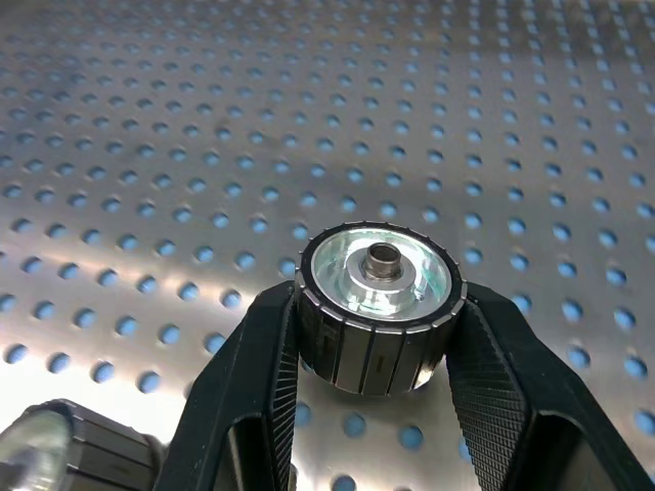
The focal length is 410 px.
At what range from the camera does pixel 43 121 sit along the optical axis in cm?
21.3

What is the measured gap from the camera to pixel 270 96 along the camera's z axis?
0.216 m

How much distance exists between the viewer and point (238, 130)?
0.660ft

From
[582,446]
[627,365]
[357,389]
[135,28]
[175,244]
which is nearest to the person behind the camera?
[582,446]

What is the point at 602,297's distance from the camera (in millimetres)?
142

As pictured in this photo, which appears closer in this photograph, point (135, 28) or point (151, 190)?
point (151, 190)

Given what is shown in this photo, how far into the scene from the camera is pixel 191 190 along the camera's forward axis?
17.9 centimetres

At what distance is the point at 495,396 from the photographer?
6.7cm

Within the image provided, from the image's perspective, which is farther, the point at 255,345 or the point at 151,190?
the point at 151,190

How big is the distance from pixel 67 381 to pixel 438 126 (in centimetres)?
18.6

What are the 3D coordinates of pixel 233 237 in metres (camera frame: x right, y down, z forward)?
(-0.035, -0.003, 0.163)

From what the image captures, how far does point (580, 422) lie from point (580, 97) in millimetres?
208

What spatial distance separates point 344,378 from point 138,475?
2.41 inches

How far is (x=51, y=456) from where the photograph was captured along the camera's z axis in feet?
0.295

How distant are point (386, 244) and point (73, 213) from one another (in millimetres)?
149

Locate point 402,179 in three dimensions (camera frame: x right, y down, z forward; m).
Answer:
(0.036, -0.029, 0.177)

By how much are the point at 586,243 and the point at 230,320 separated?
13.8cm

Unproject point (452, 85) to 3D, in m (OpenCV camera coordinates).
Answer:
(0.071, -0.086, 0.215)

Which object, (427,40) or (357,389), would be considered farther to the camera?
(427,40)

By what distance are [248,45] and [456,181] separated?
0.519ft

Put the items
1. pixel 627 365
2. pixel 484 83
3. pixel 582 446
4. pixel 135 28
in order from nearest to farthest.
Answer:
pixel 582 446 < pixel 627 365 < pixel 484 83 < pixel 135 28

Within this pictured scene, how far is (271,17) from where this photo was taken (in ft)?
0.872

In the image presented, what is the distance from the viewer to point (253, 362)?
0.066 m
